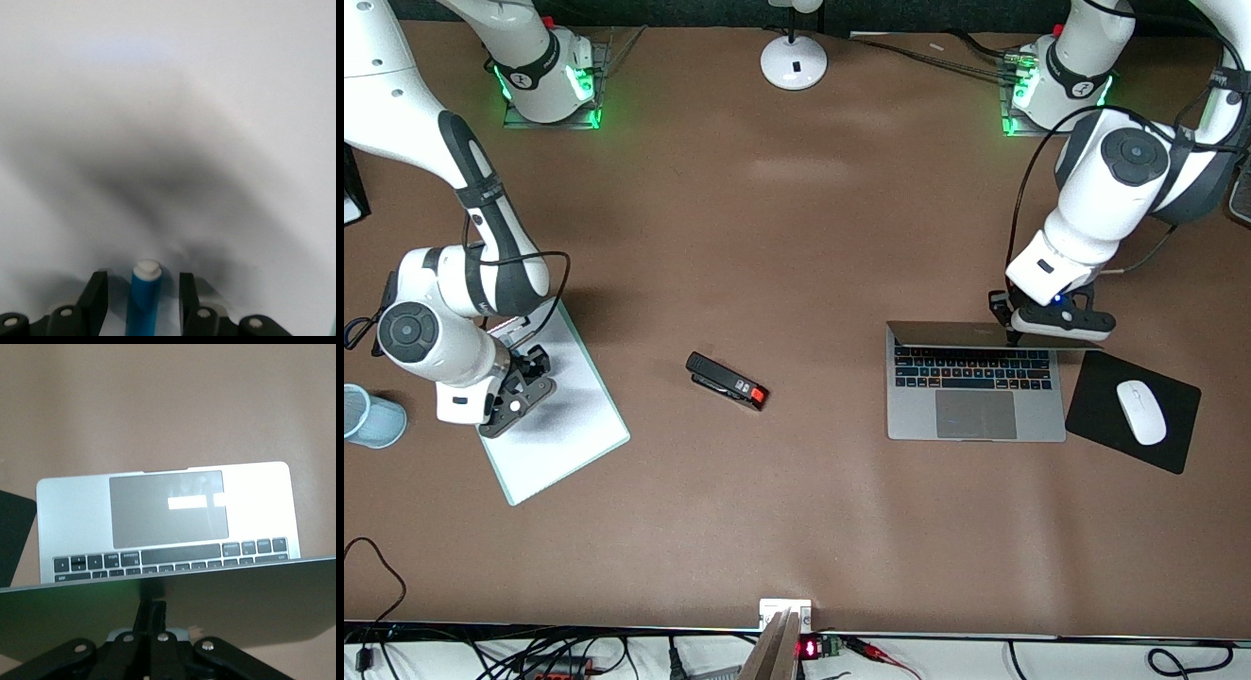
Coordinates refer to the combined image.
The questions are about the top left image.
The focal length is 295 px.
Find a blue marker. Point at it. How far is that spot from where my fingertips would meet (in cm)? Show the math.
Where the fingertips would meet: pixel (145, 291), depth ≈ 16.4 cm
Blue marker: pixel (144, 319), depth ≈ 15.5 cm
Ahead = object depth - fingertip depth = 15.5 - 16.4 = -0.9 cm
Right of the fingertips ≈ 0.0 cm
Down from the fingertips ≈ 1.2 cm
Straight-line distance = √(ahead² + right² + down²) = √((-0.9)² + 0.0² + 1.2²) = 1.5 cm
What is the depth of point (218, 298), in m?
0.167
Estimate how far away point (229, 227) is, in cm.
15.9
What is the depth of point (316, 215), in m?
0.157
